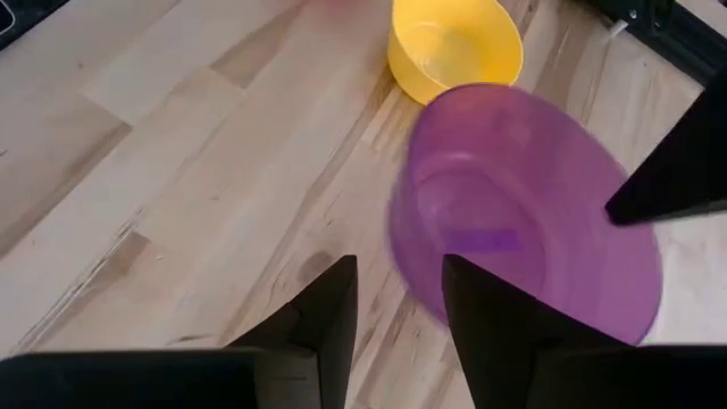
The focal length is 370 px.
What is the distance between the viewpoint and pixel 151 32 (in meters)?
0.274

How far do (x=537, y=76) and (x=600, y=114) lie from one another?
8.3 centimetres

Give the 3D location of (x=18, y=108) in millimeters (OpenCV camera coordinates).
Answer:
(-225, -63, 233)

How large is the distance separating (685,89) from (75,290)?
2.127 feet

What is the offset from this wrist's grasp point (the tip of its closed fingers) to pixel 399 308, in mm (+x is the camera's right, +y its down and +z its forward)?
(10, 55, 159)

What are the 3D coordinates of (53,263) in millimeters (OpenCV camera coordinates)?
(-187, 33, 215)

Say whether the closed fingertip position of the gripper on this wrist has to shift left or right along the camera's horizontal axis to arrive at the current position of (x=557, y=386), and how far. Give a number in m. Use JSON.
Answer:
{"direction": "right", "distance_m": 0.016}

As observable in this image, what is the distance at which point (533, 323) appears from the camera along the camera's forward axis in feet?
0.213

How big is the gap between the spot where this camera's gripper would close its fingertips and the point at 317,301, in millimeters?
41

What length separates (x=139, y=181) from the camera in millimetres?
242

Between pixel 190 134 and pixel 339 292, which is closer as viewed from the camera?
pixel 339 292

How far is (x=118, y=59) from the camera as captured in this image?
261mm

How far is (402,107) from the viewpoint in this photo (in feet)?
1.058

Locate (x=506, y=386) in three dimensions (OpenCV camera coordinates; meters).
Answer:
(0.025, 0.034, 0.068)

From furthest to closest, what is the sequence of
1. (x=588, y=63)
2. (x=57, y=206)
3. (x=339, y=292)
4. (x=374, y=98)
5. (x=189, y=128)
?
(x=588, y=63)
(x=374, y=98)
(x=189, y=128)
(x=57, y=206)
(x=339, y=292)

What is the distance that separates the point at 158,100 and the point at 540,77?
0.358 meters

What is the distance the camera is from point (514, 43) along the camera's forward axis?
323mm

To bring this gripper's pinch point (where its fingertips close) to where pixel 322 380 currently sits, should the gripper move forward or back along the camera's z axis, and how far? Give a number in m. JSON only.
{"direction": "back", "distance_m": 0.050}

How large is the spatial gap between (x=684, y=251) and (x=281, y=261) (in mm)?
400

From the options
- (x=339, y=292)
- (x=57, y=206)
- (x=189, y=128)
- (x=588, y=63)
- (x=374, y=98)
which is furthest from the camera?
(x=588, y=63)

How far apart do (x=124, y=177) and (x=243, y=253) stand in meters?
0.092

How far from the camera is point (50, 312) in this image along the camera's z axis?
0.208 metres

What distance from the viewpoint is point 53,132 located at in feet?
0.770

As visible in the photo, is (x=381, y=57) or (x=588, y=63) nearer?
(x=381, y=57)

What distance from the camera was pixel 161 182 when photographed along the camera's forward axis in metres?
0.246

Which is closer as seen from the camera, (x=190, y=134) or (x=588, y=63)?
(x=190, y=134)

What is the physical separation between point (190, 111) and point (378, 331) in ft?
0.680
